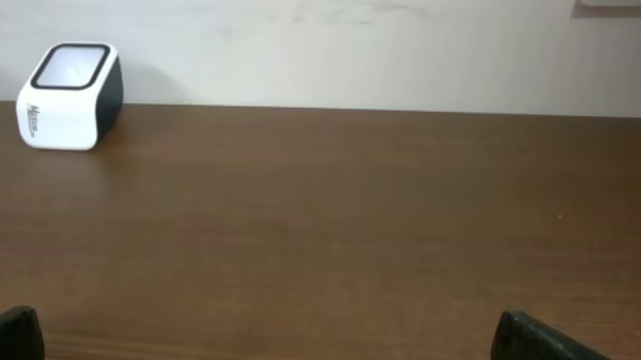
What is the distance between the camera and the surface at <115, 30>?
(a) 5.3 inches
(b) 22.1 inches
(c) 10.8 inches
(d) 45.3 inches
(b)
depth of the surface at <310, 102>
(a) 39.7 inches
(b) 24.8 inches
(c) 63.7 inches
(b)
Which is nearer in depth, the surface at <618, 96> or the surface at <412, 207>?
(a) the surface at <412, 207>
(b) the surface at <618, 96>
(a)
Depth to the surface at <29, 45>, please.
(a) 22.2 inches
(b) 12.6 inches
(a)
Estimate depth: the surface at <571, 352>.
(a) 5.4 inches
(b) 1.8 inches
(c) 3.1 inches
(d) 9.1 inches
(c)
Looking at this photo, what's the depth of the surface at <422, 20>?
(a) 35.1 inches
(b) 14.9 inches
(c) 9.7 inches
(d) 22.9 inches
(d)
How far are the surface at <115, 30> and the surface at <571, 352> from each other?
(a) 37.5 inches
(b) 58.7 inches
(c) 24.0 inches
(d) 91.7 inches
(c)
